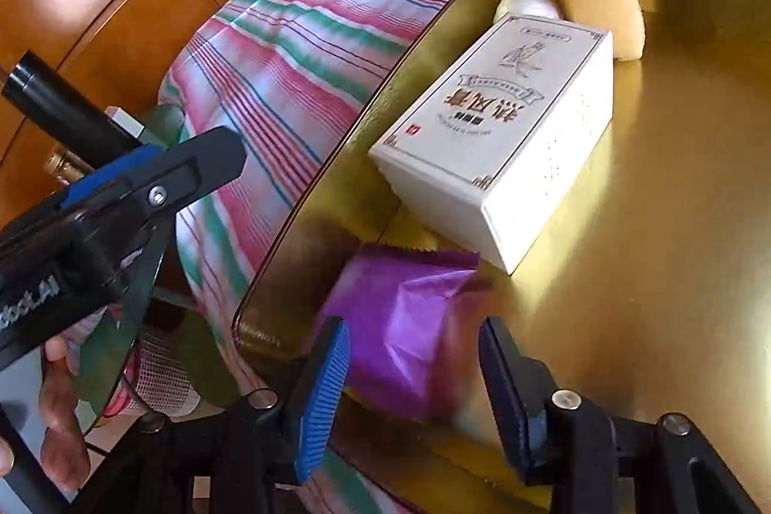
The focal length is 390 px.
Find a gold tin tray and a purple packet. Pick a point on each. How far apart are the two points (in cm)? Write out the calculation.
Gold tin tray: at (727, 269), depth ≈ 11.1 cm
Purple packet: at (406, 306), depth ≈ 12.9 cm
Gap in the image plane ≈ 12.3 cm
Depth gap = 12.9 − 11.1 = 1.8 cm
Total distance = √(gap in the image plane² + depth gap²) = √(12.3² + 1.8²) = 12.4 cm
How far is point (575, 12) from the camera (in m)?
0.16
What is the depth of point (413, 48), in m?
0.16
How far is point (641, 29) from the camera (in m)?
0.15
